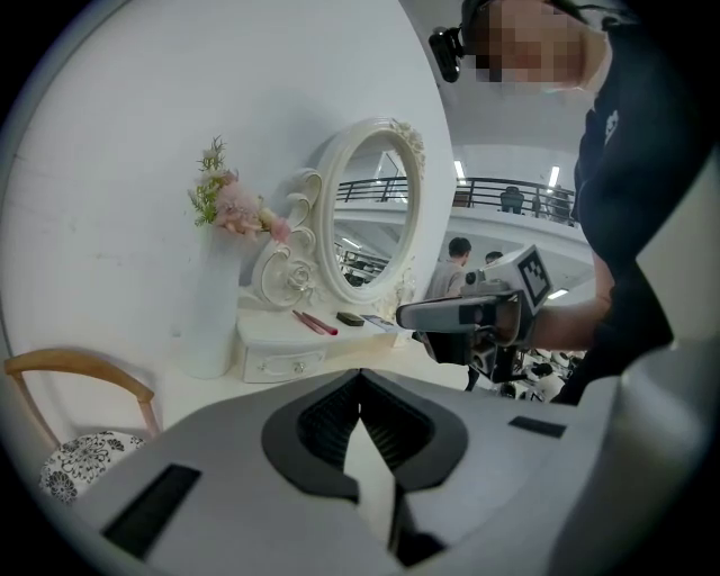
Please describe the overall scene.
A white dressing table with an ornate mirror stands against a white wall, with a vase of flowers and a wooden chair nearby. A person in dark clothing stands at the right with a gripper device at the arm, while another gripper occupies the foreground. Other people and an upper level with a railing are visible in the background.

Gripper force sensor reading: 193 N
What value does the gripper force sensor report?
The gripper force sensor reports 193 N.

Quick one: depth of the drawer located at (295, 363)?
roughly 28.4 cm

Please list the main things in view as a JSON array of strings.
["mirror", "dressing table", "drawer", "vase", "flowers", "chair", "gripper", "person", "railing"]

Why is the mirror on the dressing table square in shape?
The mirror is oval, not square.

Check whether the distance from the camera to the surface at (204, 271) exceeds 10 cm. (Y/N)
Y

